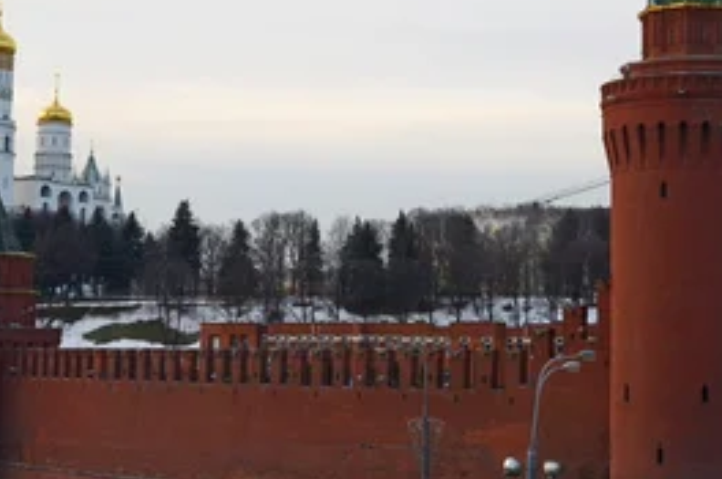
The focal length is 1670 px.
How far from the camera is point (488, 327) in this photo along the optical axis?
74.3 m

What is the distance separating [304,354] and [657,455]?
17665mm

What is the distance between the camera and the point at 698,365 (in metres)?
46.2

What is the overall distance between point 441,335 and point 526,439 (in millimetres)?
25815

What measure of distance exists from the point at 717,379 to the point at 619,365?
301cm

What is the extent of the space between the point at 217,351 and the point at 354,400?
27.0 feet

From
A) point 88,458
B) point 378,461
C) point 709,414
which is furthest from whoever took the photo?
point 88,458

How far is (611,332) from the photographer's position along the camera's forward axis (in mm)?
50171

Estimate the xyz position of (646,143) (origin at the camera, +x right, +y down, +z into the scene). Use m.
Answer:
(8.16, -2.73, 47.38)

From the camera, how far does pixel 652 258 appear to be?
46983mm

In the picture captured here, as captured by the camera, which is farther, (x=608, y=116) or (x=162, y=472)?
(x=162, y=472)

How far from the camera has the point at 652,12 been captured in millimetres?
48460

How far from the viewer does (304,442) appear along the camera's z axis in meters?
59.5

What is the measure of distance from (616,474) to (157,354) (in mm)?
25077

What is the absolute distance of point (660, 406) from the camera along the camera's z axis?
152 ft

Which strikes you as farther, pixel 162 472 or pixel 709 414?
pixel 162 472

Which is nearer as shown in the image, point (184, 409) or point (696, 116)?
point (696, 116)

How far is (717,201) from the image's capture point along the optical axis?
153 feet

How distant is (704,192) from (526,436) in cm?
1043

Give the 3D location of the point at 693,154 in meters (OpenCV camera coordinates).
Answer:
(9.37, -2.39, 46.75)

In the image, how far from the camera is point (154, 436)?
66.0 m

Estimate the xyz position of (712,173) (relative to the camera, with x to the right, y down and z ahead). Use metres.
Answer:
(9.91, -1.85, 46.75)

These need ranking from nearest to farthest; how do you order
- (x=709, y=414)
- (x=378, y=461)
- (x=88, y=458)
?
(x=709, y=414) → (x=378, y=461) → (x=88, y=458)
